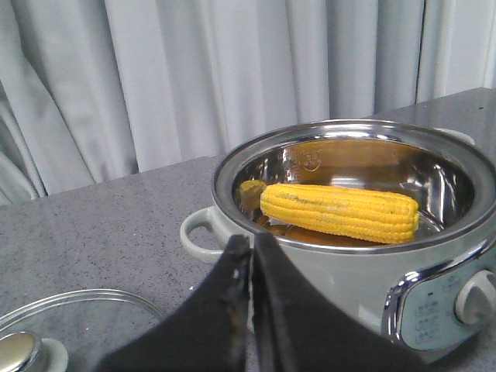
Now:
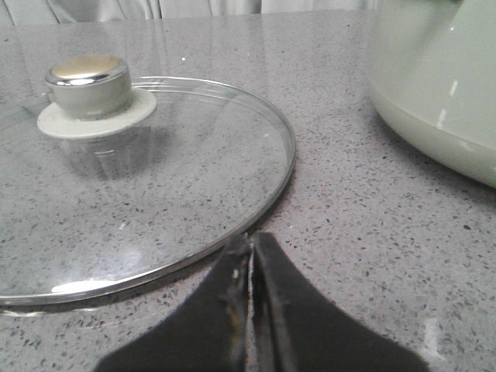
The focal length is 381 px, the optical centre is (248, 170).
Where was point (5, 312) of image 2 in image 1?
out of view
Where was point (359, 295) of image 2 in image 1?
out of view
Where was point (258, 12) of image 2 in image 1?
[137, 172]
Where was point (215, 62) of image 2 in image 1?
[107, 251]
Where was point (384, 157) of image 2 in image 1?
hidden
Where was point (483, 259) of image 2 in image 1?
out of view
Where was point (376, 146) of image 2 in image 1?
hidden
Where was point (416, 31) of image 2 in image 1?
hidden
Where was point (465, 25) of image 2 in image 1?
hidden
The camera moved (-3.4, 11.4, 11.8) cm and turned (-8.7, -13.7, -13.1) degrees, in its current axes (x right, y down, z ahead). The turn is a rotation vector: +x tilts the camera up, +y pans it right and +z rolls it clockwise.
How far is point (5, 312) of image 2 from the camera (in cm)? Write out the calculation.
Same point in image 1: out of view, so can't triangulate
Estimated depth ≈ 16.2 cm
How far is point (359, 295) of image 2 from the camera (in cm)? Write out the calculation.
Same point in image 1: out of view, so can't triangulate
Estimated depth ≈ 16.1 cm
